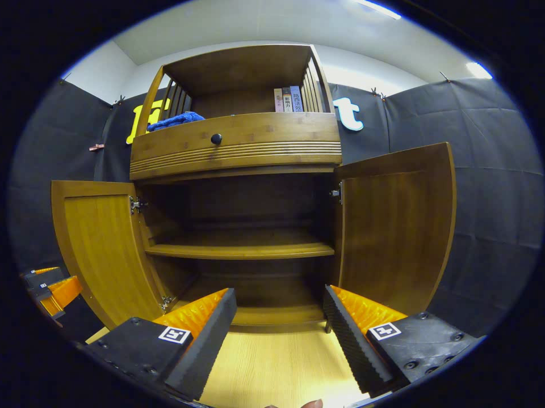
Along the camera's viewing axis, pixel x=205, y=274 is 82.8 centimeters out.
In this photo, of pixel x=335, y=247 and pixel x=403, y=126, the one closer to the camera is pixel x=335, y=247.
Between pixel x=381, y=147 and pixel x=170, y=148, the lens is nearest to pixel x=170, y=148.
A string stretched from pixel x=381, y=147 to pixel x=170, y=148 would measure 124.7 centimeters.
